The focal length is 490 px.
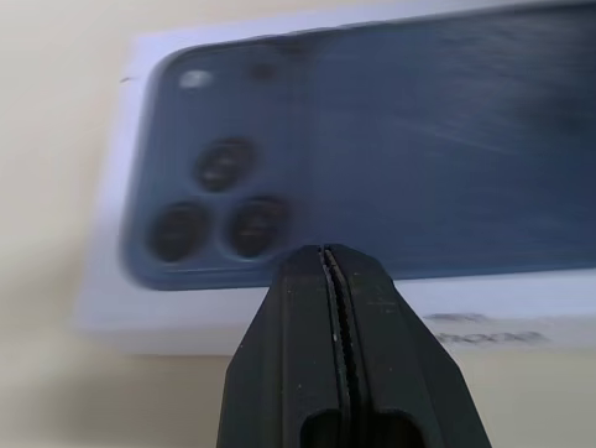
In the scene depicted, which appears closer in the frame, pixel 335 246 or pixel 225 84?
pixel 335 246

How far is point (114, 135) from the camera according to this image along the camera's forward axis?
12.7 centimetres

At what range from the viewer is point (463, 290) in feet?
0.311

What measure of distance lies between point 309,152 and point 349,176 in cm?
1.1

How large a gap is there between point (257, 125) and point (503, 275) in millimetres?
65

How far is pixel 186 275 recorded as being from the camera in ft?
0.352

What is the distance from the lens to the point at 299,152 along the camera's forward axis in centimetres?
11.5

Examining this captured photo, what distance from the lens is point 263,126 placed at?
0.394 feet

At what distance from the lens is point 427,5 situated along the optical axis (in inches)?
5.09

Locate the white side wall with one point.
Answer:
(188, 332)

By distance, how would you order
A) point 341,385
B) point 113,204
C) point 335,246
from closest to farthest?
1. point 341,385
2. point 335,246
3. point 113,204

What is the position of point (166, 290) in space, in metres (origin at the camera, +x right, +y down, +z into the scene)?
(-0.029, 0.015, 0.107)

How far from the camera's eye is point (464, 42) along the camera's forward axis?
0.400 feet

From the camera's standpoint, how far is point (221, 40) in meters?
0.135

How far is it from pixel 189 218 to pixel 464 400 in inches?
2.85

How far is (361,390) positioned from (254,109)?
0.082 m

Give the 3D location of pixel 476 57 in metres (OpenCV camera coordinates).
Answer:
(0.043, -0.041, 0.119)

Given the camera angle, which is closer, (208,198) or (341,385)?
(341,385)
